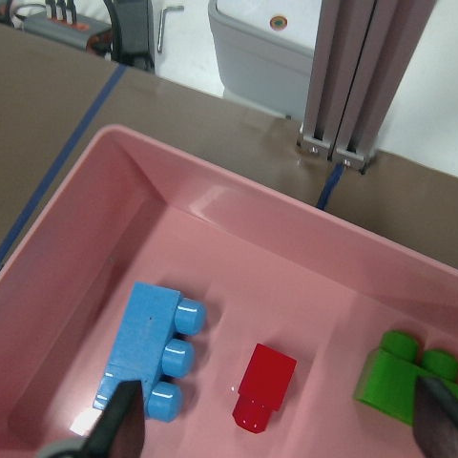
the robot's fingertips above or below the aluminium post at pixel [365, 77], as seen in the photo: below
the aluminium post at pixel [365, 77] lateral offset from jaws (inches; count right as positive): 2.7
